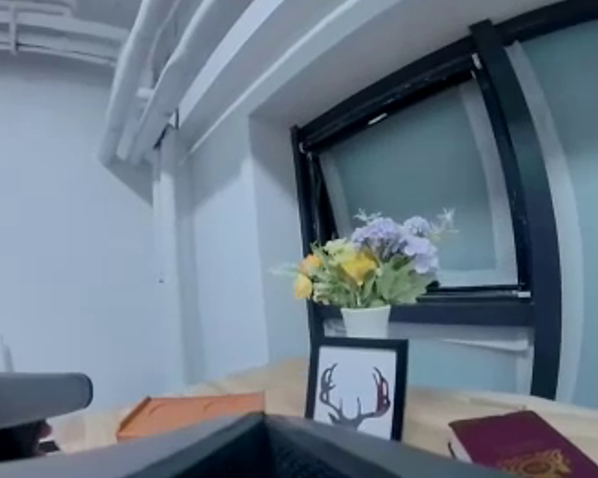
<question>which of the spot at (152,305) and the spot at (281,347) does the camera see from farther away</question>
<answer>the spot at (152,305)</answer>
<question>how far away is the spot at (473,400) from the camera in this shot</question>
<answer>roughly 47.7 cm</answer>
<question>Say whether the spot at (445,168) is located less than 40 cm from the camera that shot this.</question>
<answer>no</answer>
<question>How far off is the spot at (243,362) from whoever took this picture?</question>
<answer>roughly 121.9 cm</answer>
<question>I want the one farther from the camera, the spot at (458,106) or the spot at (19,300).</question>
<answer>the spot at (19,300)</answer>
<question>Kindly provide the distance between the spot at (243,362) and the spot at (473,400).</question>
<answer>roughly 102.0 cm</answer>
<question>Please give distance of the spot at (281,347) from the spot at (458,106).</question>
<answer>roughly 120.1 cm</answer>
